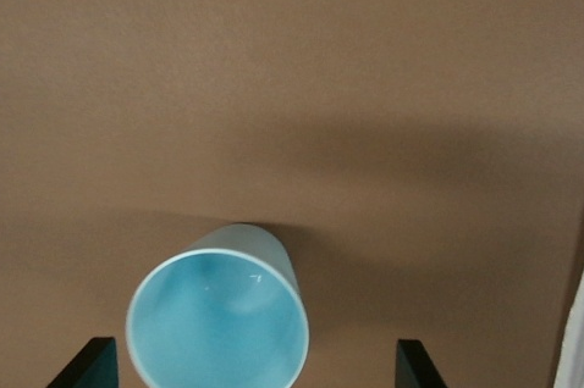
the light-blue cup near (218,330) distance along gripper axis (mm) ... 96
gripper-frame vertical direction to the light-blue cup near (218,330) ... down
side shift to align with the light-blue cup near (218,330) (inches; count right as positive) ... -1.1
